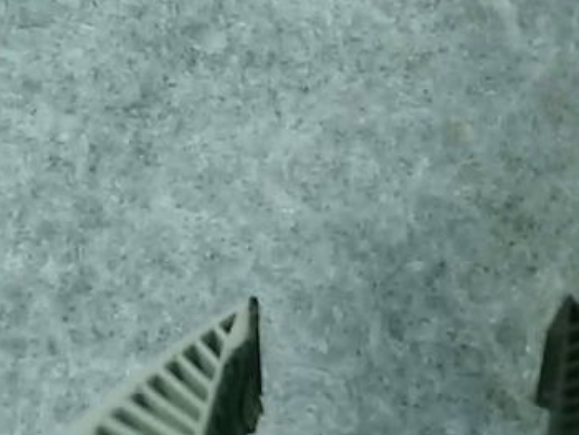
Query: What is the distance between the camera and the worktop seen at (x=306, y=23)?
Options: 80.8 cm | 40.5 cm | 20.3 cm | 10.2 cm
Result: 20.3 cm
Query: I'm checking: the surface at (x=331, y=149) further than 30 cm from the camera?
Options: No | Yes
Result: No
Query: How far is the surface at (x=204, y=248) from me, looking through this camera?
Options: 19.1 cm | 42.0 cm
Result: 19.1 cm
